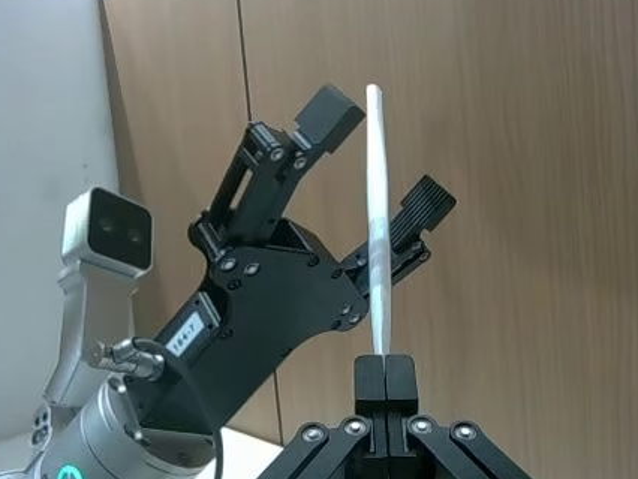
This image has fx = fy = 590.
Input: What's the depth to pixel (283,186) (inches)? Round it.
Output: 9 inches.
Input: What's the depth to pixel (250,47) (inches)? Round it.
Output: 24 inches.
Input: What's the depth to pixel (399,330) (inches)? Round it.
Output: 21 inches.
Input: What's the depth to pixel (551,144) (inches)? Round it.
Output: 16 inches.
Input: What's the depth to pixel (364,349) (inches)? Round it.
Output: 22 inches.
Input: What's the depth to pixel (216,342) (inches)? Round it.
Output: 9 inches.
Input: Let me know the depth of pixel (250,44). (Unit: inches) Round it.
Output: 24 inches.
Input: How far is it from pixel (399,330) over to pixel (364,349) (inches)? Round it.
Output: 2 inches.
